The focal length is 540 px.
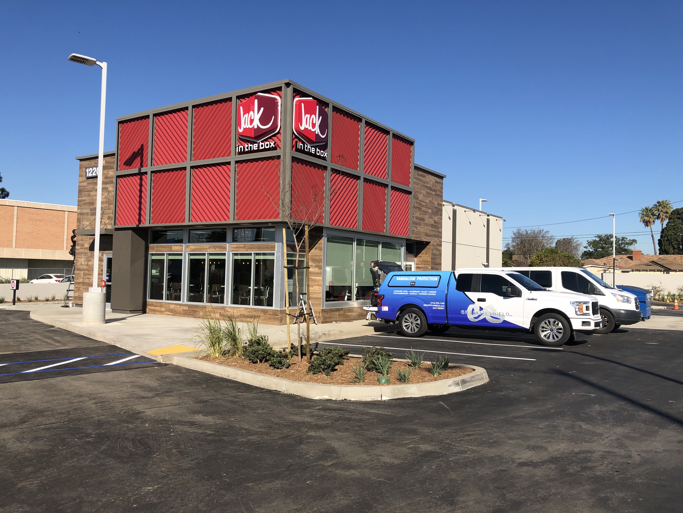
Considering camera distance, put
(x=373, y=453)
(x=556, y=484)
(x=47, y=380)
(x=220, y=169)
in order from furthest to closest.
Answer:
(x=220, y=169) → (x=47, y=380) → (x=373, y=453) → (x=556, y=484)

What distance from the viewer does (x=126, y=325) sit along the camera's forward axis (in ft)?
55.1

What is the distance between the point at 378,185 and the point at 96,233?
10597 millimetres

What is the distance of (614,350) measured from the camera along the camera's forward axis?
13.6m

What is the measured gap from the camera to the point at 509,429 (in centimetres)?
661

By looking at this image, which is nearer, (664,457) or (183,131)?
(664,457)

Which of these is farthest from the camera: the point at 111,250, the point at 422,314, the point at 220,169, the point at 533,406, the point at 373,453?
the point at 111,250

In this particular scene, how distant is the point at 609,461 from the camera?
5.45 m

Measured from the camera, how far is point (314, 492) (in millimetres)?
4645

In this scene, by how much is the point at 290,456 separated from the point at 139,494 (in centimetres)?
155

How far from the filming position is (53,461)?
5.31m

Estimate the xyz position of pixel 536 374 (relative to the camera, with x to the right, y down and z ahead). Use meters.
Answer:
(3.69, 2.22, 10.28)

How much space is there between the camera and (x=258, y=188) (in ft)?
58.7

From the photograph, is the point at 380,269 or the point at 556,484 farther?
the point at 380,269

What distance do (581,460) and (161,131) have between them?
1888 centimetres

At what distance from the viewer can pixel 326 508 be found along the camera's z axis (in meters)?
4.34

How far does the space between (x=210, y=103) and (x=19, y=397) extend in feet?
44.1

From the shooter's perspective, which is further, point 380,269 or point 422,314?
point 380,269

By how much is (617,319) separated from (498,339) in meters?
4.09

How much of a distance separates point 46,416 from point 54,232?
5333cm

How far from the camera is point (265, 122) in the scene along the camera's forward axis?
17750 millimetres

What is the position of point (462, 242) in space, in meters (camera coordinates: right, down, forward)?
(6.86, -0.78, 30.94)

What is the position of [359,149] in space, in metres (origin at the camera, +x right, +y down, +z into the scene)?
(0.69, -4.11, 20.89)
